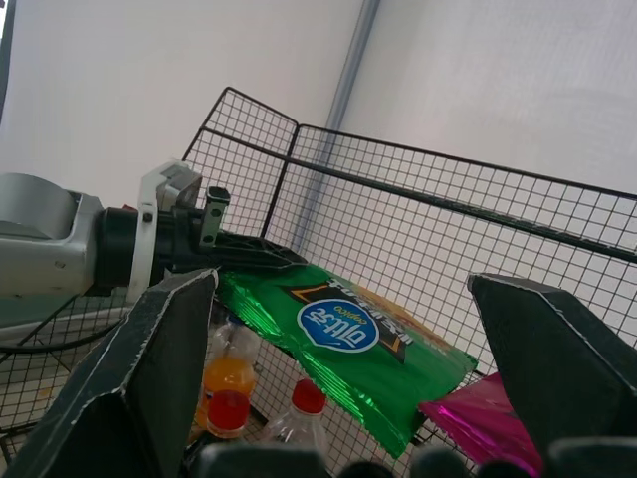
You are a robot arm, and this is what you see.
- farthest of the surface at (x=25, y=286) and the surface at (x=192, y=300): the surface at (x=25, y=286)
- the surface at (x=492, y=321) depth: 9 centimeters
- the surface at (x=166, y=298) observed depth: 8 centimeters
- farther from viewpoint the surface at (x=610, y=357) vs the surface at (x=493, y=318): the surface at (x=493, y=318)
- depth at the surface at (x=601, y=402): 6 centimeters
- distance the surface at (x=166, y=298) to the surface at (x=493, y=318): 7 centimeters
